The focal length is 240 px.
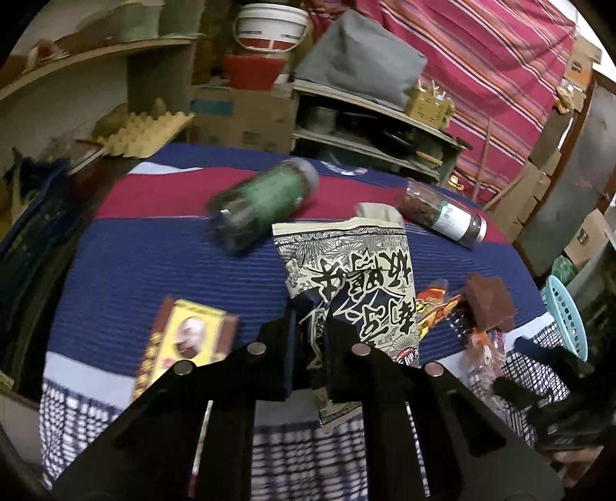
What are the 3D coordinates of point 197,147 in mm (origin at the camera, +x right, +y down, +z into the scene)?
(-168, -150, 315)

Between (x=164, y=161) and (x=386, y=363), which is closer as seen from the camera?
(x=386, y=363)

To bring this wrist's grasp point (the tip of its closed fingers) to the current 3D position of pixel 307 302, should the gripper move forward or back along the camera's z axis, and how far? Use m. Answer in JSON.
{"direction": "back", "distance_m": 0.026}

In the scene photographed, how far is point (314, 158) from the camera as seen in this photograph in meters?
1.033

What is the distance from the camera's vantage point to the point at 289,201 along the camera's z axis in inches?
9.48

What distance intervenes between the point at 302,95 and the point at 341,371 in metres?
0.973

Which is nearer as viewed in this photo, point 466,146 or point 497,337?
point 497,337

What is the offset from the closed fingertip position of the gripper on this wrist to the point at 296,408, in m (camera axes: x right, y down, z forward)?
(-0.008, 0.081, 0.011)

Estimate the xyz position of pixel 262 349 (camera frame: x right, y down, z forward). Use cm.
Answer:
(-1.6, 3.6, 7.7)

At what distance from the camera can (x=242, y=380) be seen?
63mm

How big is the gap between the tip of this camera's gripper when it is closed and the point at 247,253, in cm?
11.7

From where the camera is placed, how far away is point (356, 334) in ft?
0.302

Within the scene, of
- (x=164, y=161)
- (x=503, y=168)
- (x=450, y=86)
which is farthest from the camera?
(x=503, y=168)

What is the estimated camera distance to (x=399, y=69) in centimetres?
68.6

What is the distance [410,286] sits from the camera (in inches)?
5.85

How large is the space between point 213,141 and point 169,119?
0.596ft

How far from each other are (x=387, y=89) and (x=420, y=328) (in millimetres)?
923

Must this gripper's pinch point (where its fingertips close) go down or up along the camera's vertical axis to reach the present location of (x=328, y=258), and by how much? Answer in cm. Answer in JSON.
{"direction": "up", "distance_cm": 2.8}

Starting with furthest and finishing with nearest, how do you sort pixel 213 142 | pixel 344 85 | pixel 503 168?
pixel 503 168 > pixel 344 85 > pixel 213 142

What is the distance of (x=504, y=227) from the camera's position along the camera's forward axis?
148.7 cm

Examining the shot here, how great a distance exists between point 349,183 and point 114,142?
613 mm

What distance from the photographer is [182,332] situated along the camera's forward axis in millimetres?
140

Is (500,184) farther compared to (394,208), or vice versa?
(500,184)

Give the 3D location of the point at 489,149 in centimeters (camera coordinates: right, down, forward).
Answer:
(124.1, -66.1, 117.8)

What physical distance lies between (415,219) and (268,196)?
0.726 ft

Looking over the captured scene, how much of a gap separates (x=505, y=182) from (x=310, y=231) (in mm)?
2005

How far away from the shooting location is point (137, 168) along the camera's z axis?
258 millimetres
